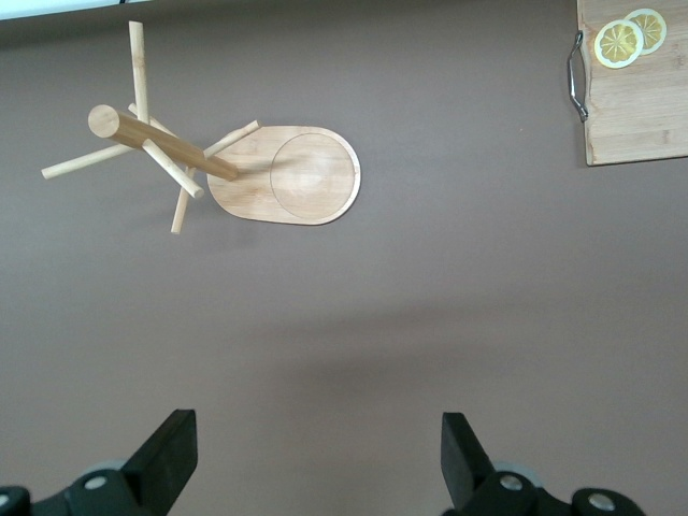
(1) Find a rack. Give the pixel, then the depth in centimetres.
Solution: (285, 172), 58.5 centimeters
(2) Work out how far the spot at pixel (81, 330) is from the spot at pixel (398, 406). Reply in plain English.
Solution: The spot at pixel (81, 330) and the spot at pixel (398, 406) are 49.2 centimeters apart.
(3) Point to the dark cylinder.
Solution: This photo doesn't show any dark cylinder.
